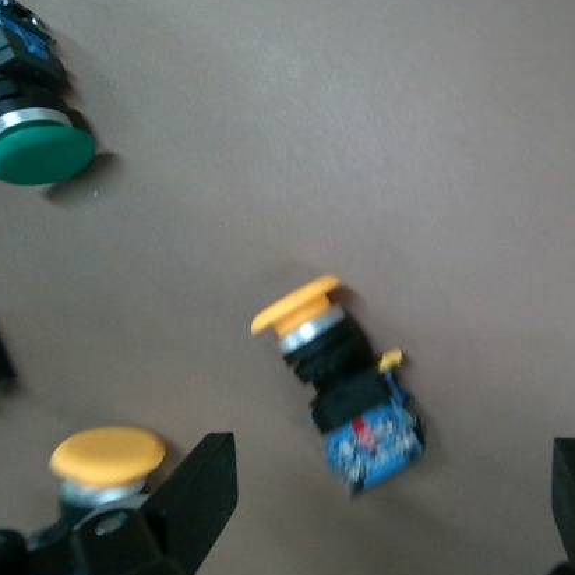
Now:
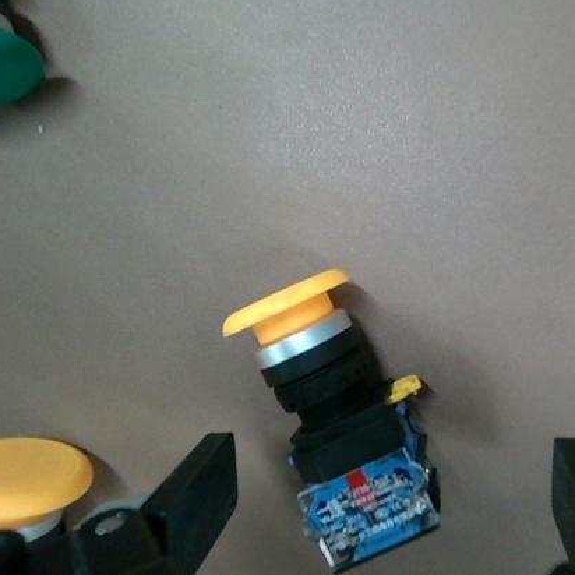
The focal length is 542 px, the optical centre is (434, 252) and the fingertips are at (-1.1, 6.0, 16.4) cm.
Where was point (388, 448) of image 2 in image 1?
[380, 399]
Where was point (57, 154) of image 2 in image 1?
[110, 211]
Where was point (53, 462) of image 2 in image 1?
[134, 441]
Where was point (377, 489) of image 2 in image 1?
[375, 430]
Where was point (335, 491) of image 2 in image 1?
[345, 434]
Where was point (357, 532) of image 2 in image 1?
[364, 463]
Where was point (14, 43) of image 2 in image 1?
[75, 135]
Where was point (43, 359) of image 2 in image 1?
[117, 367]
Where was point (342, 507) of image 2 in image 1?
[351, 445]
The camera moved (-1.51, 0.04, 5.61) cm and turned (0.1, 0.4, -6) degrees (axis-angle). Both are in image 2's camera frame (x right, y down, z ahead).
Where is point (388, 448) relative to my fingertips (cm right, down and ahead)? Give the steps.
In image 1: (380, 399)
Lens distortion: small
With the camera's turn undone = (380, 399) rotated by (-0.1, -0.4, 6) degrees = (361, 393)
Shift in y = 393 - 448 = -55 px
Pixels from centre = 393 - 252 = 141 px
Depth = (focal length * move down - pixels from centre * move ahead) / shift = (542 * 0.04 - 141 * 5.61) / (-55) = (21.68 - 791.01) / (-55) = -769.33 / (-55) = 14.0 cm
Right of the camera = (x - centre x) * depth / focal length = (388 - 434) * 14.0 / 542 = -1.2 cm
Down from the camera = (y - centre y) * depth / focal length = (448 - 252) * 14.0 / 542 = 5.1 cm
From the fingertips = (right, down, depth) - fingertips = (-1.2, 5.1, 14.0) - (-1.1, 6.0, 16.4) = (-0.1, -0.9, -2.4) cm
Between the fingers? maybe
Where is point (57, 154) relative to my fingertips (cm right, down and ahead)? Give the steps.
In image 1: (110, 211)
Lens distortion: small
With the camera's turn undone = (110, 211) rotated by (-0.1, -0.4, 6) degrees = (111, 178)
Shift in x = 111 - 57 = 54 px
Pixels from centre = 111 - 434 = -323 px
Depth = (focal length * move right - pixels from centre * move ahead) / shift = (542 * (-1.51) - (-323) * 5.61) / 54 = (-818.42 - (-1812.03)) / 54 = 993.61 / 54 = 18.4 cm
Right of the camera ≈ -13.0 cm
Down from the camera ≈ -3.4 cm
From the fingertips = (right, down, depth) - fingertips = (-13.0, -3.4, 18.4) - (-1.1, 6.0, 16.4) = (-11.9, -9.4, 2.0) cm
Between the fingers? no
